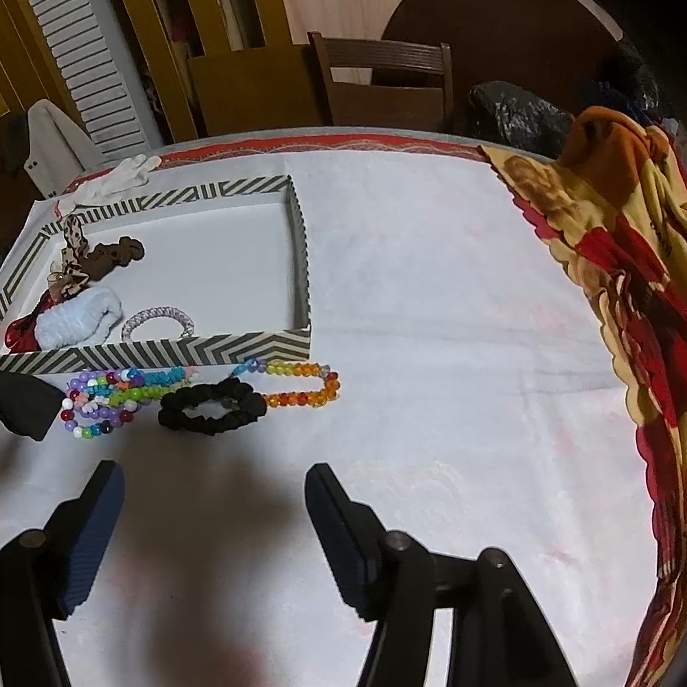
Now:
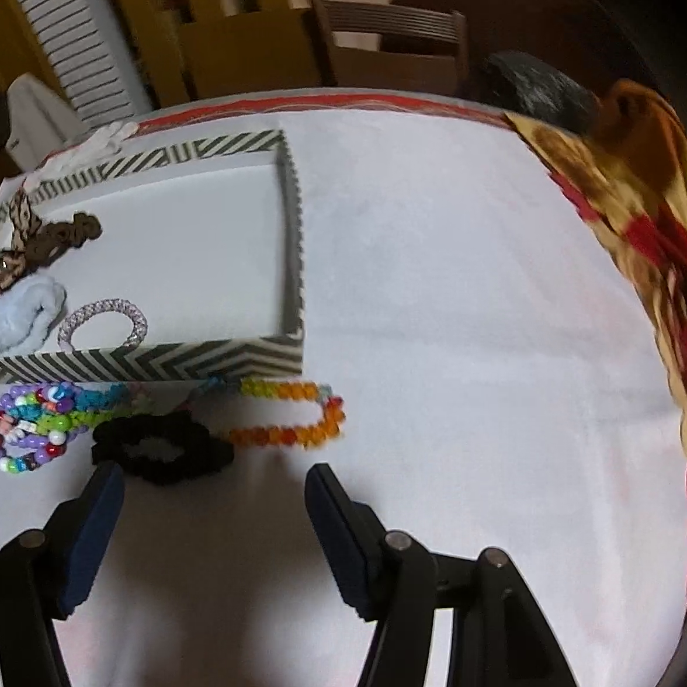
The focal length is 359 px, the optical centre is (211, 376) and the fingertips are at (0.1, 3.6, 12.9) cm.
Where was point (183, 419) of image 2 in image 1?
[232, 386]
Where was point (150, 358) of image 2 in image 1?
[205, 346]
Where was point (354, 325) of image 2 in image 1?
[345, 326]
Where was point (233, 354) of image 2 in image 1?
[264, 342]
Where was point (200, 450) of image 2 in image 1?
[242, 409]
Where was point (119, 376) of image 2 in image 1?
[177, 362]
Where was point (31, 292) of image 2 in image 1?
[98, 298]
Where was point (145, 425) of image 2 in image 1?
[201, 394]
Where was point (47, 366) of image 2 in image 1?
[120, 353]
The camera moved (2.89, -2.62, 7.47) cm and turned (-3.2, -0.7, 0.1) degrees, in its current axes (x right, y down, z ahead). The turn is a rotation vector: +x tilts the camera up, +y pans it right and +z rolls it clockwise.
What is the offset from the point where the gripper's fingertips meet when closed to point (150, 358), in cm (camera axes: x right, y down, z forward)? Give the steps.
Same point in image 1: (205, 346)
Lens distortion: small
With the camera's turn undone = (205, 346) rotated by (3.2, 0.7, -0.1) degrees = (209, 326)
Parallax in x = 209 − 150 = 59 px
Pixels from centre = 209 − 211 = -2 px
Depth = (focal length × move right − pixels from centre × move ahead) ÷ parallax = (359 × 2.89 − (-2) × 7.47) ÷ 59 = (1037.51 − (-14.94)) ÷ 59 = 1052.45 ÷ 59 = 17.8 cm
Right of the camera = (x − centre x) × depth ÷ focal length = (150 − 211) × 17.8 ÷ 359 = -3.0 cm
Down from the camera = (y − centre y) × depth ÷ focal length = (358 − 376) × 17.8 ÷ 359 = -0.9 cm
Offset = (right, down, depth) − fingertips = (-3.0, -0.9, 17.8) − (0.1, 3.6, 12.9) = (-3.1, -4.5, 4.9) cm
If I closed now, would that point be between the fingertips? no
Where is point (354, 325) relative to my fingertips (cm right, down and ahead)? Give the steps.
Same point in image 1: (345, 326)
Lens distortion: too large to triangulate
Estimated depth ≈ 18.6 cm
Right of the camera ≈ 8.0 cm
Down from the camera ≈ -2.9 cm
Offset = (right, down, depth) − fingertips = (8.0, -2.9, 18.6) − (0.1, 3.6, 12.9) = (7.9, -6.5, 5.7) cm
If I closed now, would that point be between the fingertips? no
